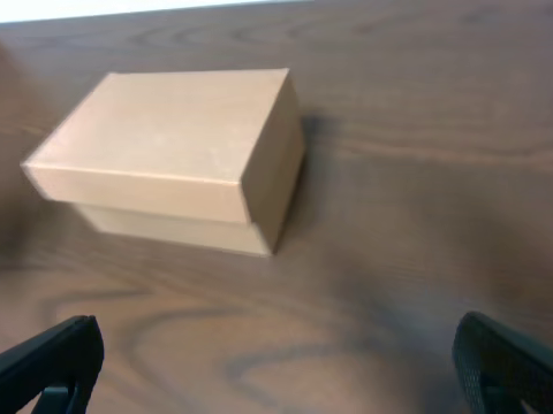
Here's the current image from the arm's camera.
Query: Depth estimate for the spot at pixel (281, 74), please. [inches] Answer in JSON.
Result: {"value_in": 12.5}
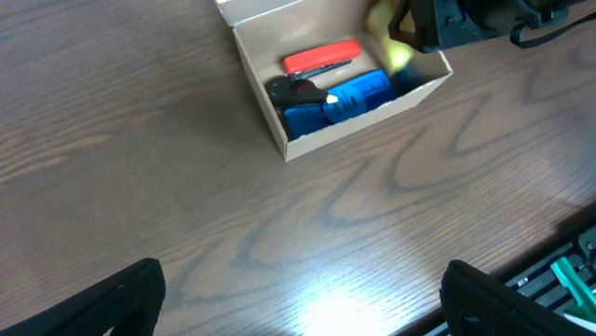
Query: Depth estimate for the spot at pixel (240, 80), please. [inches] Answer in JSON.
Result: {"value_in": 15.9}
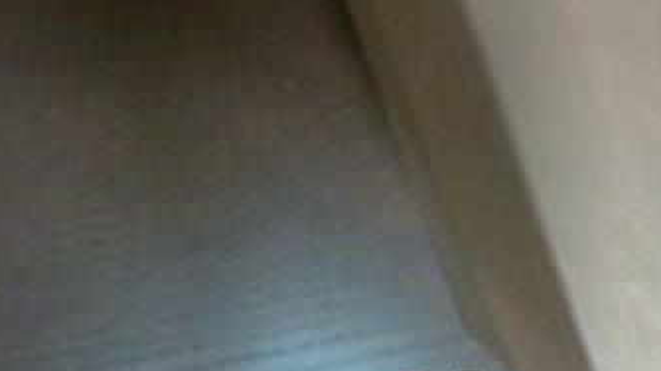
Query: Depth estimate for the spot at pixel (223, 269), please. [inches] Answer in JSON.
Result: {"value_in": 8.4}
